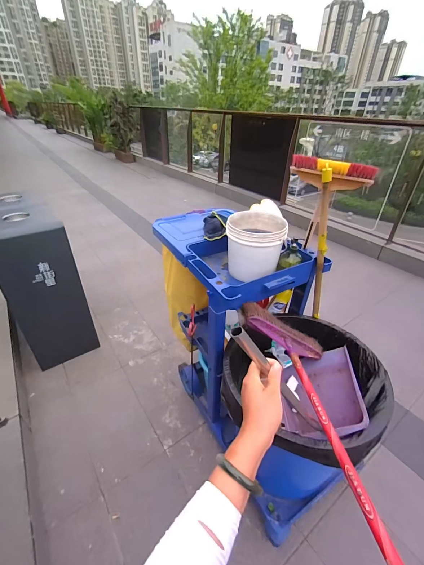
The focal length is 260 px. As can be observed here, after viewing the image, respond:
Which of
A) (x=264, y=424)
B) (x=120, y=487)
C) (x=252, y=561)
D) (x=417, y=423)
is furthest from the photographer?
(x=417, y=423)

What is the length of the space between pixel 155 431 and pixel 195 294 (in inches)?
29.91

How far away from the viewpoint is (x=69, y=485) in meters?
1.175

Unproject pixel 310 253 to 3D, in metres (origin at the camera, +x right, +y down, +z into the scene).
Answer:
(0.381, -0.113, 1.016)

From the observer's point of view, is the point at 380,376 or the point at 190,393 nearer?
the point at 380,376

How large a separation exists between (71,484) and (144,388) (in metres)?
0.532

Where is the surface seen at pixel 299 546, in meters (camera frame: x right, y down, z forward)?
(0.336, 1.013, 1.010)

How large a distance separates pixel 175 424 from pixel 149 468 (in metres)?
0.230

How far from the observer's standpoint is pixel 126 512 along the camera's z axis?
1.093 meters

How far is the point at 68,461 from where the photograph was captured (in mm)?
1274

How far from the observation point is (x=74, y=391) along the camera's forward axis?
157.3cm

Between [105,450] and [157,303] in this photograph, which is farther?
[157,303]

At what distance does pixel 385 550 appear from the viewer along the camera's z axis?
1.330ft

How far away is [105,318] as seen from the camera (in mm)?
2022

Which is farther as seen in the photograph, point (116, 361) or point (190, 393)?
point (116, 361)

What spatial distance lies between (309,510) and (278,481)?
0.146m

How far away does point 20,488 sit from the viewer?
1015mm

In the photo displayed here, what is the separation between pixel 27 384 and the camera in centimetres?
153.0

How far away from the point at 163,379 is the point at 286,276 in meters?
1.093

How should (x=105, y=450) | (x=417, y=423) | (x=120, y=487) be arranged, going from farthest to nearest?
(x=417, y=423), (x=105, y=450), (x=120, y=487)

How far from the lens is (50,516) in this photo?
1075 millimetres

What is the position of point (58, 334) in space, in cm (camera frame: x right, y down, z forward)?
(-90.8, 30.7, 156.0)

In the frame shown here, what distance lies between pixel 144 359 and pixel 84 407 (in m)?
0.424
